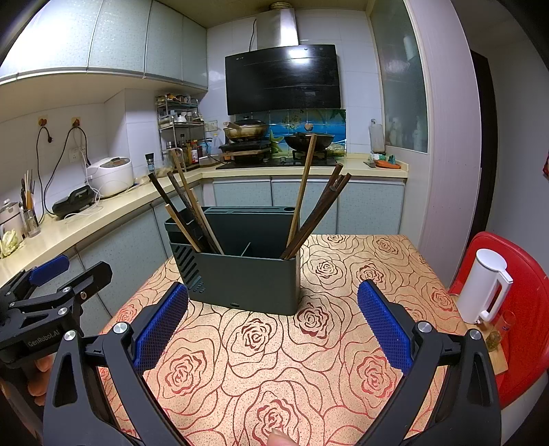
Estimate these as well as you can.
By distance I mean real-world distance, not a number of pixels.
[request] What is the Euclidean distance between pixel [320, 339] and pixel [230, 76]? Roughly is fine.
[reply] 1.71 m
[request] Compare the depth of pixel [320, 339] and pixel [243, 78]. Which is farther?
[reply] pixel [243, 78]
[request] So how far away from us is pixel [295, 77] in this picture? Roughly is fine.
[reply] 1.23 m
[request] what is the distance from camera to pixel [397, 114] minus the distance to pixel [219, 394]
Roughly is fine.
[reply] 0.81 m
[request] Does the camera see pixel [230, 76] at a greater distance than pixel [279, 220]?
[reply] yes
